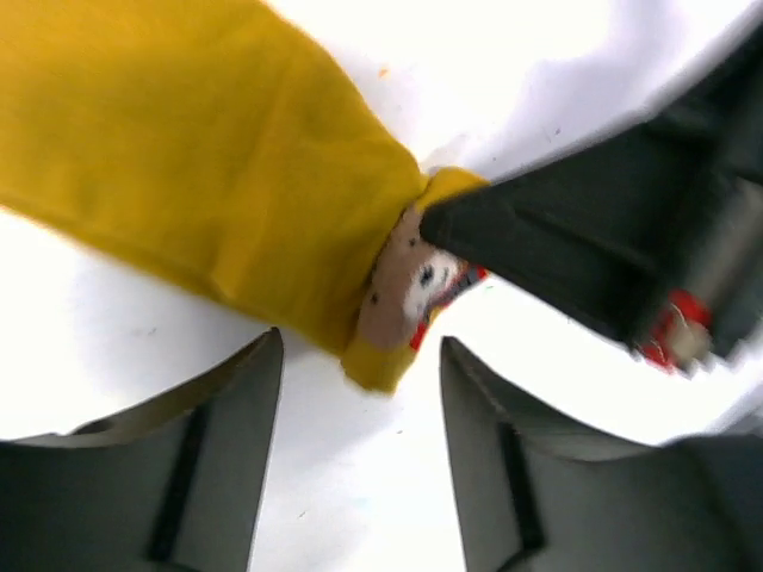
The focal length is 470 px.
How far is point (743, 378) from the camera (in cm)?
42.5
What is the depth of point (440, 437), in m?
0.24
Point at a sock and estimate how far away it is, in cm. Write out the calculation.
Position in the image: (203, 179)
Edge pixels: (158, 276), (286, 21)
Apparent span = √((286 − 158)² + (276 − 21)²) = 285 px
Physical span ≈ 8.7 cm
Distance = focal length × physical span ÷ apparent span = 470 × 8.7 ÷ 285 = 14.3 cm
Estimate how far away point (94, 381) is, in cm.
14.8
